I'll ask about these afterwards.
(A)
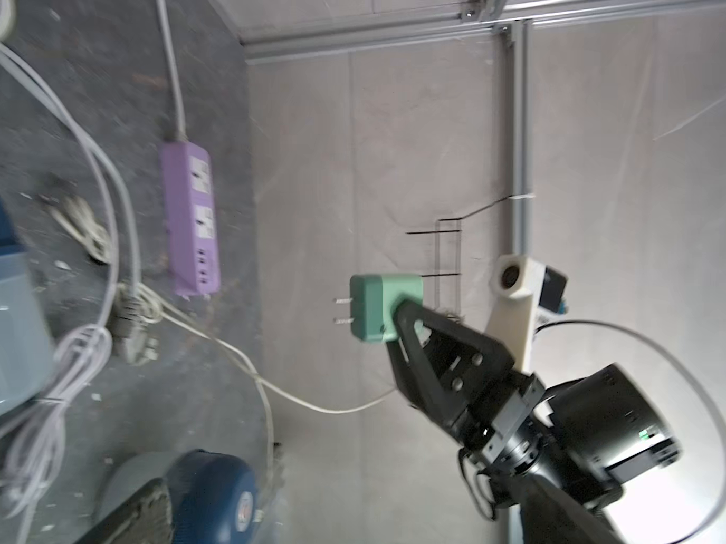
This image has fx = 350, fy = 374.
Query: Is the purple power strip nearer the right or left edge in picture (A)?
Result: left
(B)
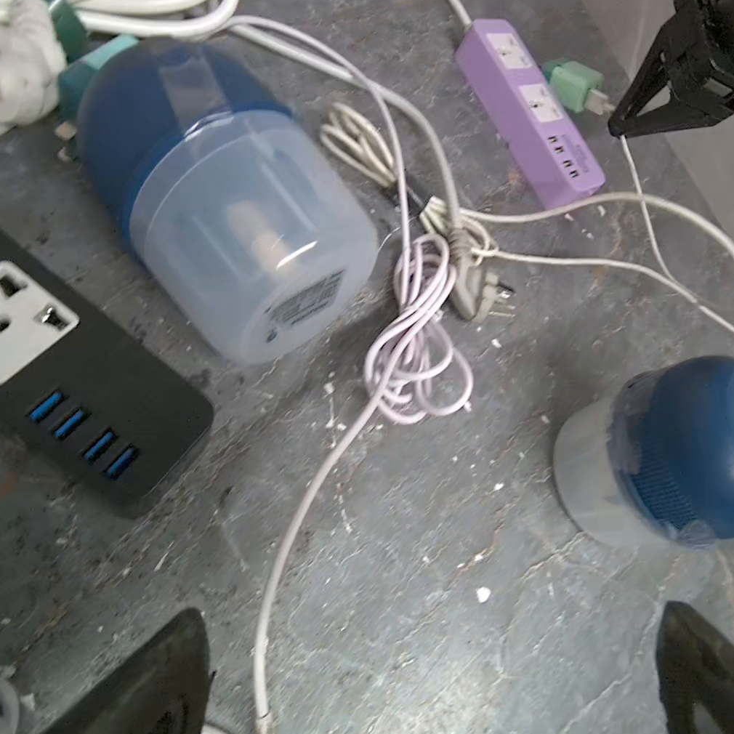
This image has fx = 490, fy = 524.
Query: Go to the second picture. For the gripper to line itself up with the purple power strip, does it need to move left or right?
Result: right
